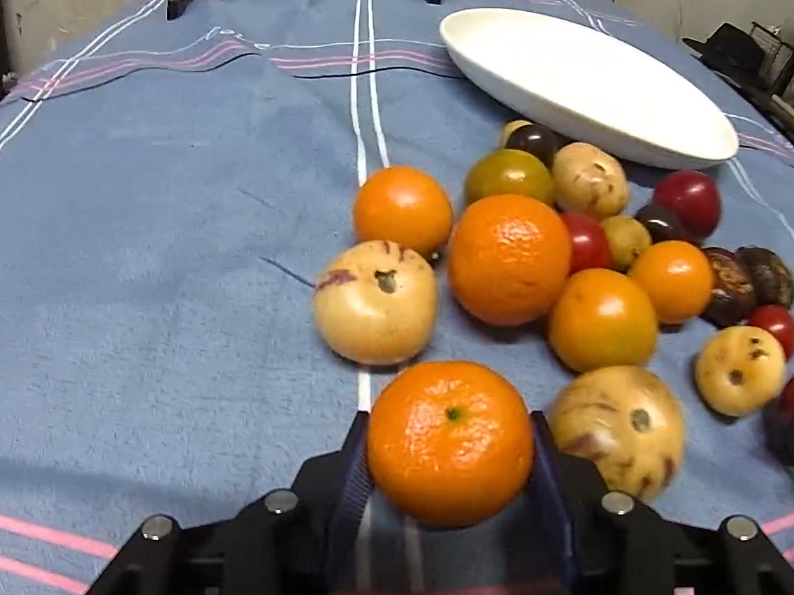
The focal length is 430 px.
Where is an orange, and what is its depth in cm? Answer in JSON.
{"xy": [449, 441], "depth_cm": 9.6}
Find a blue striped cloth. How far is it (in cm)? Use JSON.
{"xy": [98, 216], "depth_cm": 15.5}
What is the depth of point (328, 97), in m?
0.241
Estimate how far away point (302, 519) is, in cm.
7.4
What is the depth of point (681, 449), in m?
0.112
